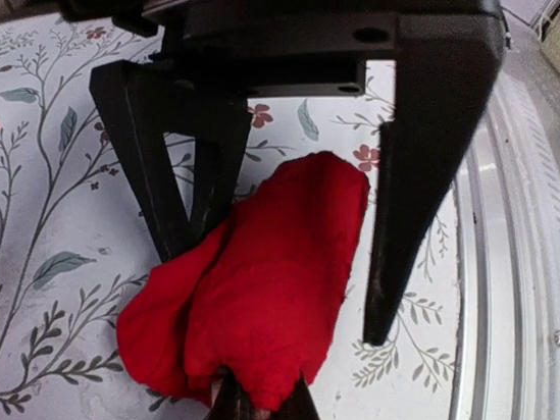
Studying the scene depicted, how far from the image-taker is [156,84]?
0.091 m

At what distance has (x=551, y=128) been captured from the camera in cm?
27.4

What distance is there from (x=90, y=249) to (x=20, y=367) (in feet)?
0.176

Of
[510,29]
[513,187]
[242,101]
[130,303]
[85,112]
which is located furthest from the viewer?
[510,29]

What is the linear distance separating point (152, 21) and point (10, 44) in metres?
0.162

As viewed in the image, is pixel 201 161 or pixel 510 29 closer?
pixel 201 161

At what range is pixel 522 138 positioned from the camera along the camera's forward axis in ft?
0.795

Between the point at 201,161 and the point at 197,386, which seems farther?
the point at 201,161

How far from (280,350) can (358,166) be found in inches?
4.59

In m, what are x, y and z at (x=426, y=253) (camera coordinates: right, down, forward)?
(0.072, 0.021, 0.159)

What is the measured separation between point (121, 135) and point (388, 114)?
164mm

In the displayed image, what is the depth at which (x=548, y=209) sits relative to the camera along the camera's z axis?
0.205m

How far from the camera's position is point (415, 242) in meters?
0.072

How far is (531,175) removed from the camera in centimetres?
21.8

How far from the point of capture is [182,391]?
0.327 ft

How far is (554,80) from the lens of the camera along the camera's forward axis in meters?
0.369

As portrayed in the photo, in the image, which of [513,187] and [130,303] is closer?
[130,303]

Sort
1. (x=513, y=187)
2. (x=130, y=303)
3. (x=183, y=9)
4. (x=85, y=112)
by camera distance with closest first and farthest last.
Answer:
(x=183, y=9) < (x=130, y=303) < (x=85, y=112) < (x=513, y=187)

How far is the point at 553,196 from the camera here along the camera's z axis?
21.5cm

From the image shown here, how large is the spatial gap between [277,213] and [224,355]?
4.3 cm

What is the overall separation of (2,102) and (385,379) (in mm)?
230

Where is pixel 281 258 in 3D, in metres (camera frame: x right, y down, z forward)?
(0.000, 0.013, 0.094)

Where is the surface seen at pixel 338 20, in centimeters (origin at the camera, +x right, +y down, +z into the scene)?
(1.2, -3.7, 6.1)
